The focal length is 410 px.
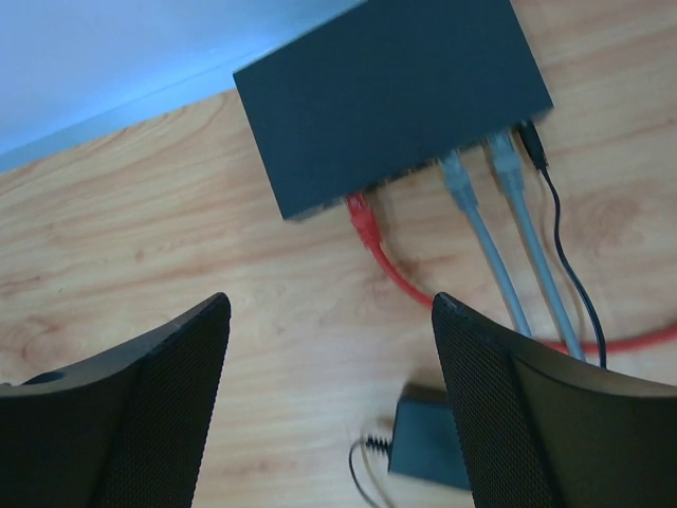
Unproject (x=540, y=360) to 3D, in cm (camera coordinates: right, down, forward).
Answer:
(4.5, 2.3, 8.8)

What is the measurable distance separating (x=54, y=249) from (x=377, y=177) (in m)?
0.27

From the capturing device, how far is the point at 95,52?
0.24 metres

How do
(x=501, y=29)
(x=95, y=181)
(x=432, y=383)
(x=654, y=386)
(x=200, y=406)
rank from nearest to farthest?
(x=654, y=386)
(x=200, y=406)
(x=501, y=29)
(x=432, y=383)
(x=95, y=181)

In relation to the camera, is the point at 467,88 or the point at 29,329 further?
the point at 29,329

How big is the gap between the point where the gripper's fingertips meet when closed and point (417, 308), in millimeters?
115

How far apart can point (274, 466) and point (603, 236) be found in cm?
24.9

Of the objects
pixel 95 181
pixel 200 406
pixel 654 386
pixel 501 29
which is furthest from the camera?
pixel 95 181

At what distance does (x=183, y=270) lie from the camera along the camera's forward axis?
0.971 feet

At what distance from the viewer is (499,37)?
212 millimetres

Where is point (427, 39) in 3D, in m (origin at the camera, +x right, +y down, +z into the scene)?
(0.051, -0.116, 0.222)

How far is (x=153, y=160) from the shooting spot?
30.2 cm

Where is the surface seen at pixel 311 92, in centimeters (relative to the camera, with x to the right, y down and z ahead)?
(-1.3, -9.4, 24.1)

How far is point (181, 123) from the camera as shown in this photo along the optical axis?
0.970 ft

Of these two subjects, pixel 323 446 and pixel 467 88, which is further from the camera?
pixel 323 446

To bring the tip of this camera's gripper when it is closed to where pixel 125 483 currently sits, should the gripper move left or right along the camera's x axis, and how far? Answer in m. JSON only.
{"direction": "left", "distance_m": 0.038}

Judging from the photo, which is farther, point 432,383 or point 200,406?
point 432,383

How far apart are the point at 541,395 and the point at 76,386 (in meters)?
0.08

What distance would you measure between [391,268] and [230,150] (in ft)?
0.46

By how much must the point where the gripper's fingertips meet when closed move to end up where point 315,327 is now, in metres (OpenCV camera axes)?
(-0.011, 0.029, 0.119)

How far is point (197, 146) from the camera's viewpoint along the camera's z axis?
0.29 m

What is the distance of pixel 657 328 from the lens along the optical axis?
0.21 meters

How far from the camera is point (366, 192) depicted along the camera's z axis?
258mm

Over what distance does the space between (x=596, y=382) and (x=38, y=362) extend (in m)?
0.40

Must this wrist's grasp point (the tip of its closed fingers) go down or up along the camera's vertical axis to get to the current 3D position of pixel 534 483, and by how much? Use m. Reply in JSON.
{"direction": "down", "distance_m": 0.023}

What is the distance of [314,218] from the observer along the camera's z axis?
268mm

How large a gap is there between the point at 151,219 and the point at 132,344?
22.8 cm
